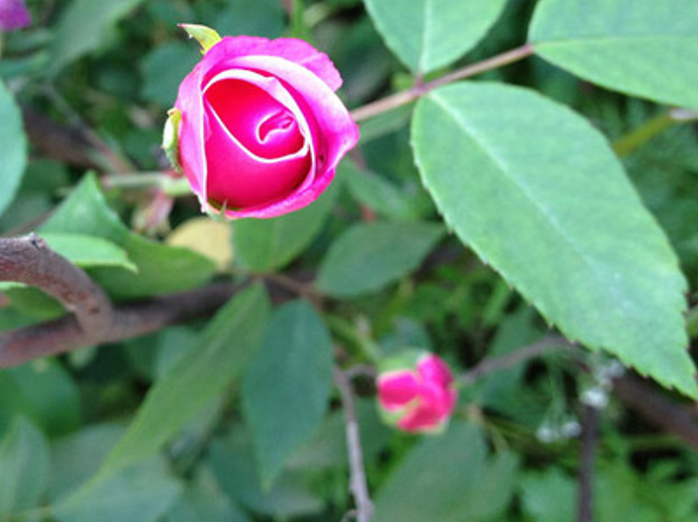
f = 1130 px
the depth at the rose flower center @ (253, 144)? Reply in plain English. It's about 13.4 cm away.
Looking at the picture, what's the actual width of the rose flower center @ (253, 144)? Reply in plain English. Something like 1.5 cm.
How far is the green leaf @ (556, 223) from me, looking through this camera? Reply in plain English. About 16.7 cm from the camera.
